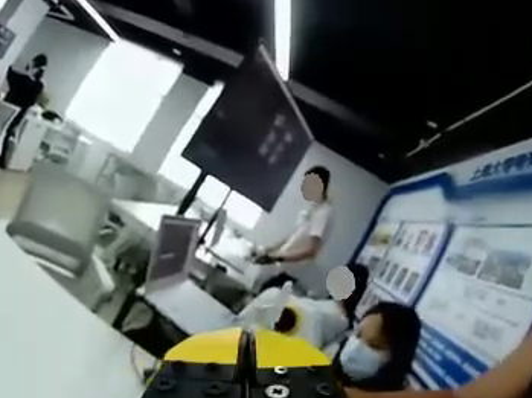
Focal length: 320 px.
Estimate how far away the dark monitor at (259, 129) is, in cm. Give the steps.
Actual size ≈ 33.9 cm
Edge pixels: (225, 183), (286, 88)
Size in the image = √((286 − 225)² + (183 − 88)²) = 113 px
Distance = focal length × actual size / size in the image = 320 × 33.9 / 113 = 96.0 cm
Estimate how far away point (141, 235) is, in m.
2.199
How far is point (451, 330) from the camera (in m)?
1.410
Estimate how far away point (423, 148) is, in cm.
335.8
